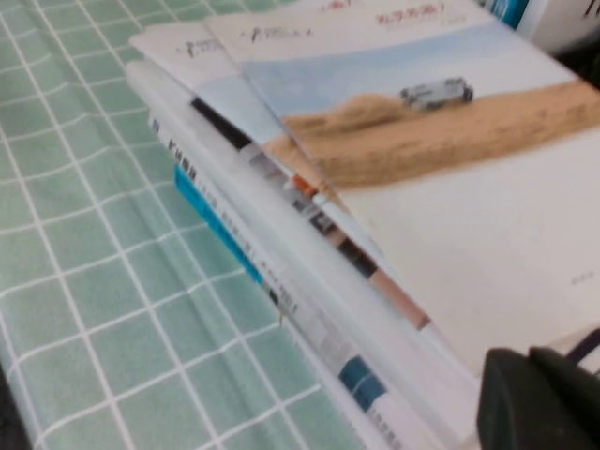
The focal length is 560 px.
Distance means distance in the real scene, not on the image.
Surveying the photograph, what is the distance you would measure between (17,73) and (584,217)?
1.540ft

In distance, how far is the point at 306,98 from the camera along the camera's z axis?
13.59 inches

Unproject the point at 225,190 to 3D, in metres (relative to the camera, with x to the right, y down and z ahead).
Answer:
(-0.039, -0.024, 0.328)

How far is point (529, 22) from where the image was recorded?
43.3 cm

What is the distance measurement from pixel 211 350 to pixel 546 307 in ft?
0.617

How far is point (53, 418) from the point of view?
310 mm

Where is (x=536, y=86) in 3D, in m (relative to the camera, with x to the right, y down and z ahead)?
(0.161, -0.096, 0.379)

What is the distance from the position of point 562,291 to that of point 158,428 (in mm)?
220

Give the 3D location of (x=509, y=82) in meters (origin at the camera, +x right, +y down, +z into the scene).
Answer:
(0.144, -0.100, 0.380)

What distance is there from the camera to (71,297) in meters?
0.360

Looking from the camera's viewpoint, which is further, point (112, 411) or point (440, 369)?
point (112, 411)

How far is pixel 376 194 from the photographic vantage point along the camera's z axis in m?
0.297

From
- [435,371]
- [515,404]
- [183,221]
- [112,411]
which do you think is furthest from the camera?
[183,221]

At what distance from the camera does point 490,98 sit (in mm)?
364

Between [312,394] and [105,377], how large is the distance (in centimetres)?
12.0

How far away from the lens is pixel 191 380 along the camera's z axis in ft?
1.086

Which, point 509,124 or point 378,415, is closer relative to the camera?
point 378,415

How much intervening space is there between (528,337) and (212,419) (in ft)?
0.567

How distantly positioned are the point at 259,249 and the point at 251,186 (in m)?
0.038

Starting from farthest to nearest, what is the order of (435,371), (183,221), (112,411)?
(183,221) → (112,411) → (435,371)

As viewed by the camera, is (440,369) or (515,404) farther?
(440,369)

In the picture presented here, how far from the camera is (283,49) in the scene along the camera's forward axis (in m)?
0.382

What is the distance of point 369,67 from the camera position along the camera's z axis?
37.8 cm
